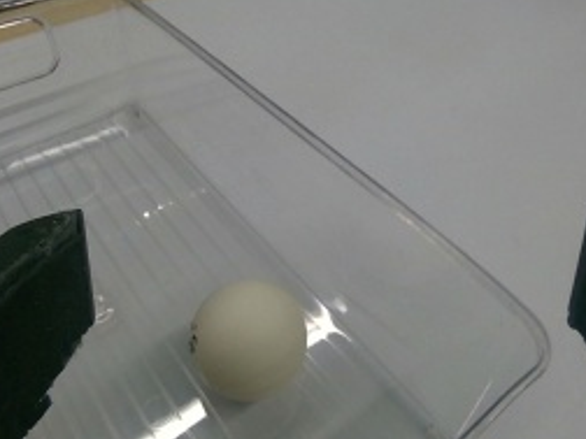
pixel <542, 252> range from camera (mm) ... 244
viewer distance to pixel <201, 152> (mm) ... 280
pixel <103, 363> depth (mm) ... 196
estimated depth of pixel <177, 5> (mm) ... 398
